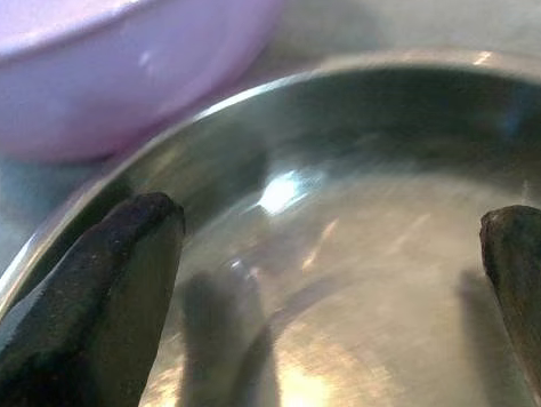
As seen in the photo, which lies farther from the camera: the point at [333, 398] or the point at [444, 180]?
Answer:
point at [444, 180]
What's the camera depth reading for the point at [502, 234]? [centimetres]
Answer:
9.1
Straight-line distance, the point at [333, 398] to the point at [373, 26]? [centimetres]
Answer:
12.0
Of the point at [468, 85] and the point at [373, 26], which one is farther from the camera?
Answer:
point at [373, 26]
